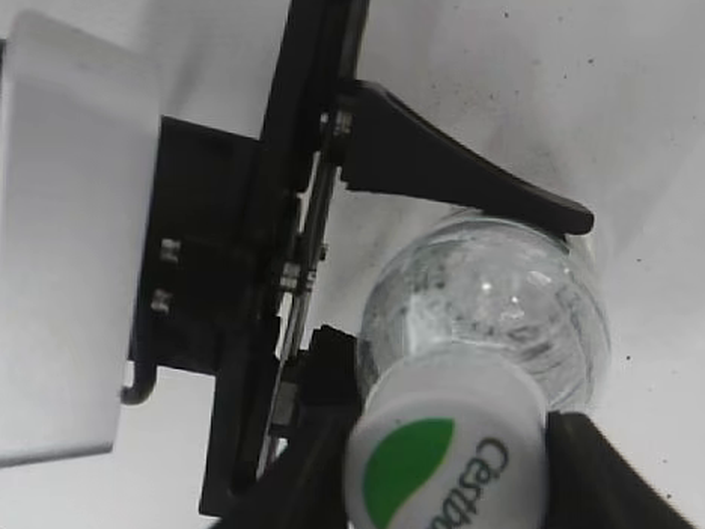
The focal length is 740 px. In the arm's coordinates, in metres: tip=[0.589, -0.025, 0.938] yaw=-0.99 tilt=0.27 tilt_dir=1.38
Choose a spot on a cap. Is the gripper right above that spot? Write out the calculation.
Cap: pixel (445, 490)
Going straight down, the gripper lands at: (448, 471)
Offset right in the picture ≈ 0.002 m
Offset up in the picture ≈ 0.005 m, ignoring height (the point only appears below the landing spot because of the viewpoint)
Picture right, in the arm's axes = (cos(yaw), sin(yaw)) = (cos(-0.99), sin(-0.99)) = (0.549, -0.836)
Picture up, in the arm's axes = (-sin(yaw), cos(yaw)) = (0.836, 0.549)
Move = offset right × picture right + offset up × picture up = 0.002 × (0.549, -0.836) + 0.005 × (0.836, 0.549) = (0.005, 0.001) m
Goal = tip + move = (0.589, -0.025) + (0.005, 0.001) = (0.594, -0.024) m
Distance to move = √(0.005² + 0.001²) = 0.005 m
Lined up (within 0.02 m)? 0.005 < 0.02, so yes
